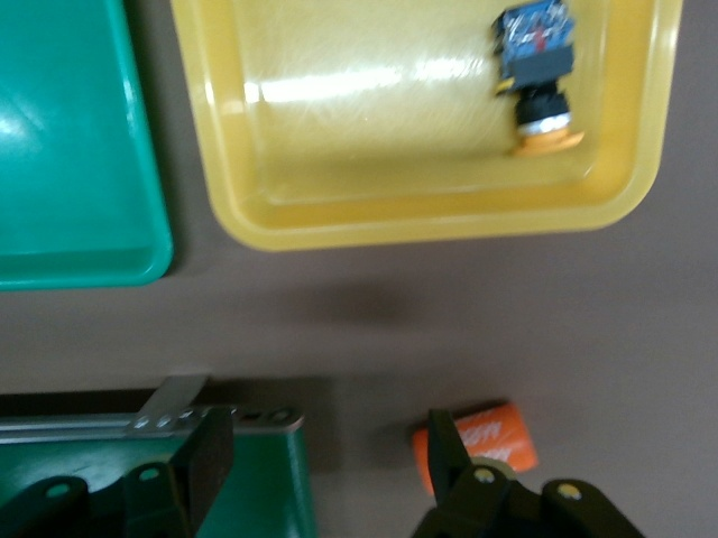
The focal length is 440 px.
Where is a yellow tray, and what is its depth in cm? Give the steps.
Position in the image: (355, 126)
Endpoints: (196, 124), (664, 124)
Apparent span = 664 - 196 = 468 px
Real span: about 26.7 cm
Distance from the camera = focal length * real span / apparent span = 440 * 26.7 / 468 = 25.1 cm
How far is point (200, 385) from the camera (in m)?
0.325
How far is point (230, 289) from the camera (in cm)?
31.4
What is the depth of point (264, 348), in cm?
32.8
